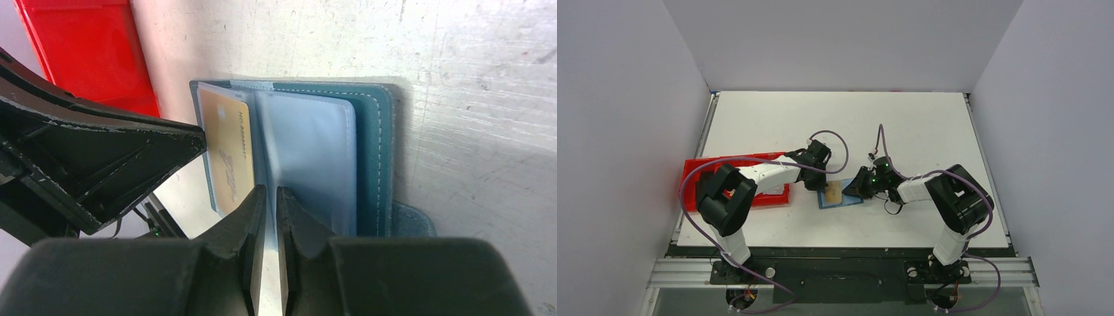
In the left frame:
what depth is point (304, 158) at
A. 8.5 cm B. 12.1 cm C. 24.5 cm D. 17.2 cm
B.
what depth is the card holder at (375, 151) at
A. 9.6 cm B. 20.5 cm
A.
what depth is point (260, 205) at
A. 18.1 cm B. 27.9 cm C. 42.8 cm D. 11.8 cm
D.
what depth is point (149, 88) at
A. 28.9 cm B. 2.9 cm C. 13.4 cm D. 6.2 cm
A.
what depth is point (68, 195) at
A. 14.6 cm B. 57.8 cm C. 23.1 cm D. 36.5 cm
A.
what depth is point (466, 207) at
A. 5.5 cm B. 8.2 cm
B.
